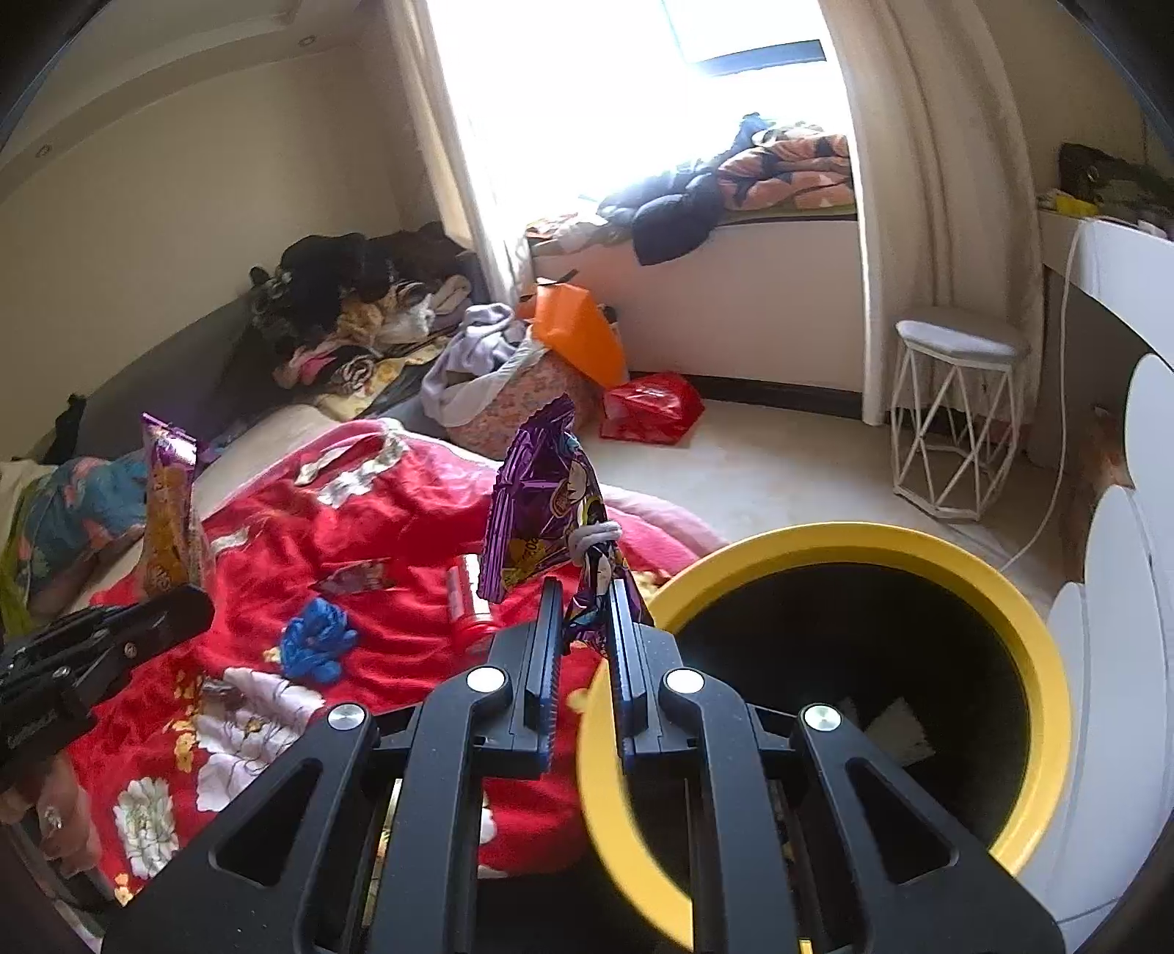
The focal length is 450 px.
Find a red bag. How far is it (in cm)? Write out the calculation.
Position in the image: (654, 409)
Opposite edges: (603, 402), (702, 412)
Size in the image = sqrt((702 - 603)^2 + (412 - 402)^2) = 100 px
Physical size ≈ 35.4 cm
Distance = focal length * physical size / size in the image = 450 * 35.4 / 100 = 159.3 cm
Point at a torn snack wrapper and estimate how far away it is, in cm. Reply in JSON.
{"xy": [548, 494], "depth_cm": 13.0}
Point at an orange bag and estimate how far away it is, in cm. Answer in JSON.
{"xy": [569, 323], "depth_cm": 147.2}
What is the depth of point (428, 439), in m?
0.614
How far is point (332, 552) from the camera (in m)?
0.410
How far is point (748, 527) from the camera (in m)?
1.054
